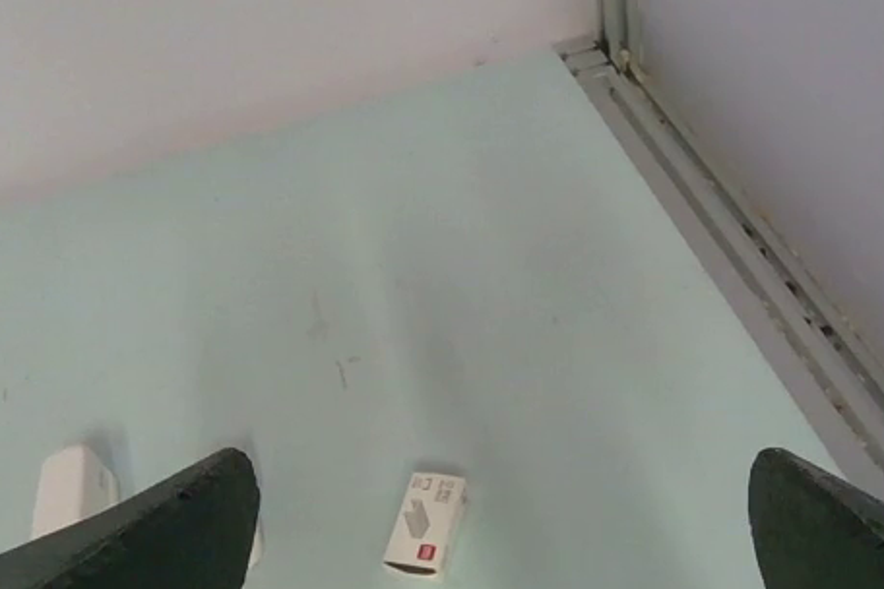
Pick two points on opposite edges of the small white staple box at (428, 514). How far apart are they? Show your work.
Physical size ≈ 5.6 cm
Edges: (410, 575), (441, 475)
Size in the image = √((441 - 410)² + (575 - 475)²) = 105 px
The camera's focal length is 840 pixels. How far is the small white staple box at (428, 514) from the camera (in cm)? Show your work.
Depth = focal length · physical size / size in the image = 840 · 5.6 / 105 = 44.8 cm
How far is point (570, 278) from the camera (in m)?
0.553
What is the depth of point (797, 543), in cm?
12.3
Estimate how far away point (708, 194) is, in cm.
62.1
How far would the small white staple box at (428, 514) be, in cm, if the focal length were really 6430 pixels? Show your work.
Depth = focal length · physical size / size in the image = 6430 · 5.6 / 105 = 342.9 cm
